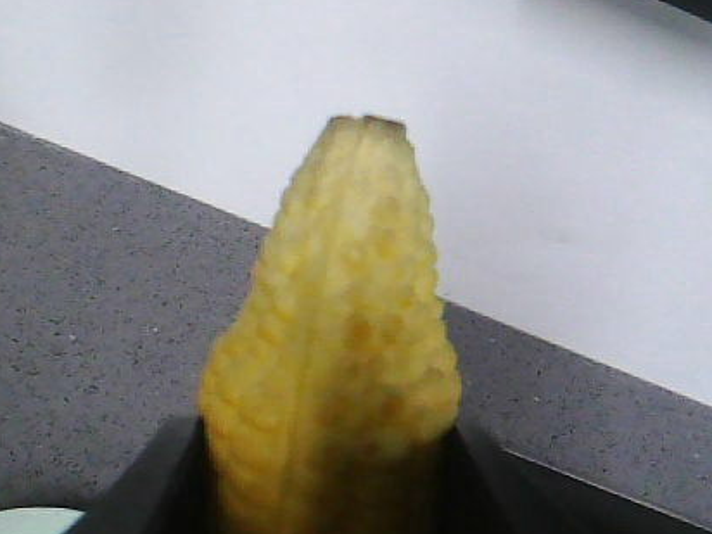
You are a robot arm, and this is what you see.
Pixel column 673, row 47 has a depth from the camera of 17 inches.
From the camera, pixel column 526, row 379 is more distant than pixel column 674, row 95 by 6 inches.
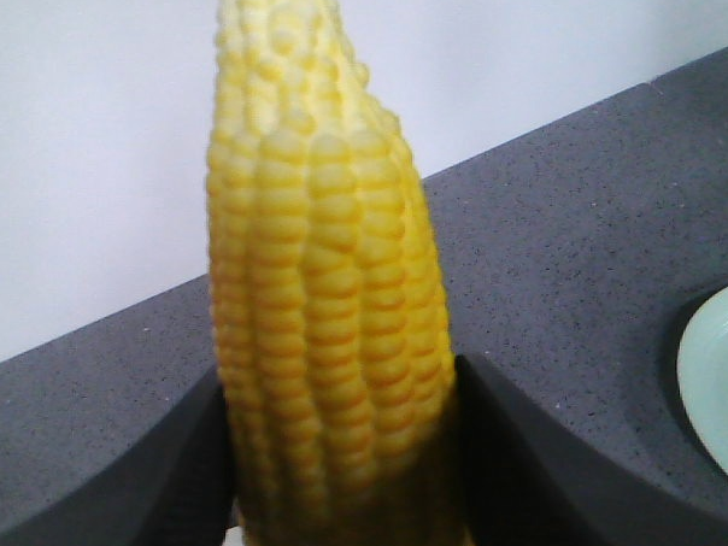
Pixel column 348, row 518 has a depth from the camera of 4 inches.
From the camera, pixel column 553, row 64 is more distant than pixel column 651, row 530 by 19 inches.
